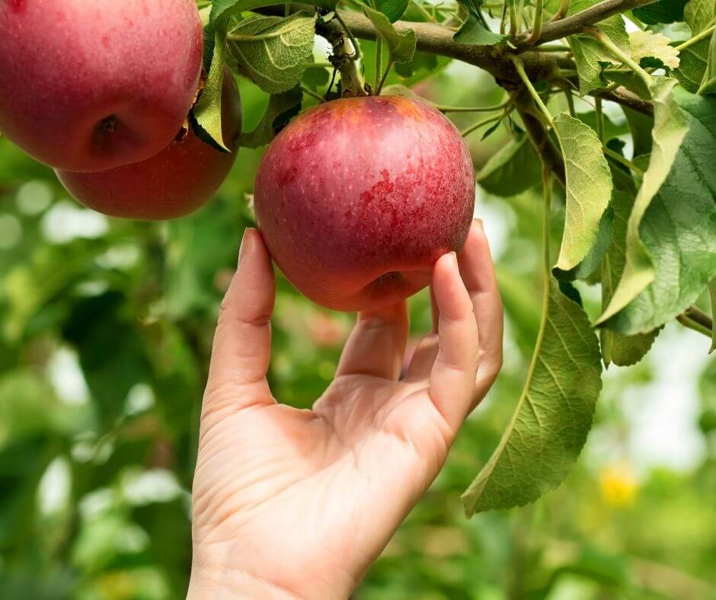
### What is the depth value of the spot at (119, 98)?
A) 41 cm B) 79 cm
A) 41 cm

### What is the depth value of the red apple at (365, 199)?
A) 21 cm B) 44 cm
B) 44 cm

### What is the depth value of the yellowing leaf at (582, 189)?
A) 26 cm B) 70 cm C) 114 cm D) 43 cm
D) 43 cm

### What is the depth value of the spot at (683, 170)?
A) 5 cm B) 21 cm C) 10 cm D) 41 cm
D) 41 cm

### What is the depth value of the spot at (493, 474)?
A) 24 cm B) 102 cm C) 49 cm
C) 49 cm

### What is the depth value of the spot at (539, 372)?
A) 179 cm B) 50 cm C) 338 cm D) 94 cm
B) 50 cm

